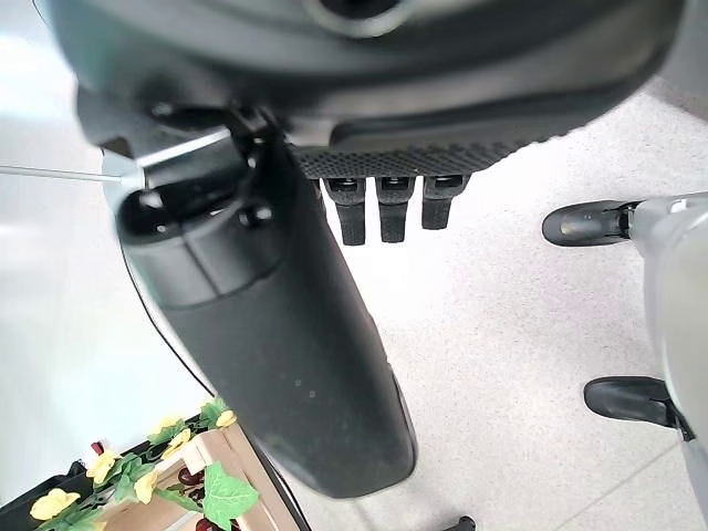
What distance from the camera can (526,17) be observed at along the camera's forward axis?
0.137 feet

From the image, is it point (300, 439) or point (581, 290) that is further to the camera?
point (581, 290)

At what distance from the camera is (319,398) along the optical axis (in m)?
0.076

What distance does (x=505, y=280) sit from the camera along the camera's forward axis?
60.7cm

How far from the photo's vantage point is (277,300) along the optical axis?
6.1 cm

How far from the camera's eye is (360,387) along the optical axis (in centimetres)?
8.1

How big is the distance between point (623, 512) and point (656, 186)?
1.820 ft

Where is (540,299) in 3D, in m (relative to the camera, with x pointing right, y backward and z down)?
(0.331, -0.586, 0.044)

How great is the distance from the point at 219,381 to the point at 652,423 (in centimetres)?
73.2

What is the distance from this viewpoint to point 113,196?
0.054 m

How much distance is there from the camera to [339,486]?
0.095 m

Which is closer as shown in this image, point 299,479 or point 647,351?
point 299,479

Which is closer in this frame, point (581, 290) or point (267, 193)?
point (267, 193)

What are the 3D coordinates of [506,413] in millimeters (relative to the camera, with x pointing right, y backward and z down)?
(293, -635, 265)

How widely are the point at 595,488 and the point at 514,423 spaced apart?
0.165 metres

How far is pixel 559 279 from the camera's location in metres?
0.571

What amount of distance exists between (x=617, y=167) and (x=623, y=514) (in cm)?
59.4

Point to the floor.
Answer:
(498, 364)
